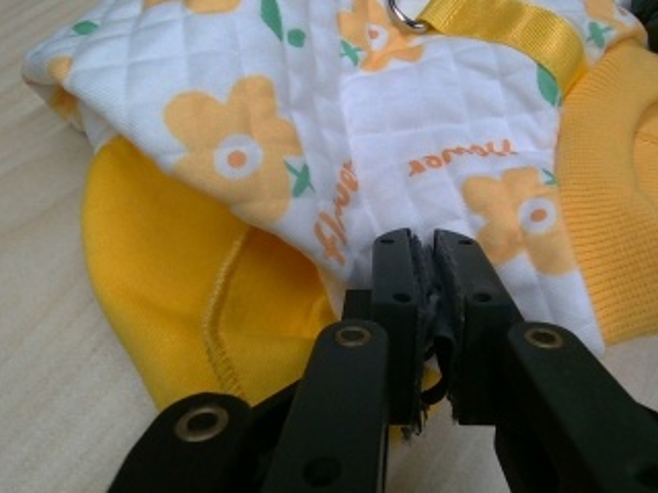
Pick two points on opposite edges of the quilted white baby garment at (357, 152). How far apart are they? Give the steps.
Real span ≈ 11.9 cm
Edges: (47, 99), (556, 187)
Span in pixels = √((556 − 47)² + (187 − 99)²) = 517 px
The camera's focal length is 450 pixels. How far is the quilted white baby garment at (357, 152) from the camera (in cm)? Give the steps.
Distance = focal length × real span / span in pixels = 450 × 11.9 / 517 = 10.4 cm
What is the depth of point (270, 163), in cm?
8.6
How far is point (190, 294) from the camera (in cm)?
9.4
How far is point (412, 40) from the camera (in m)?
0.126
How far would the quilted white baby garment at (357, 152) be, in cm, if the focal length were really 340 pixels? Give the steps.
Distance = focal length × real span / span in pixels = 340 × 11.9 / 517 = 7.8 cm
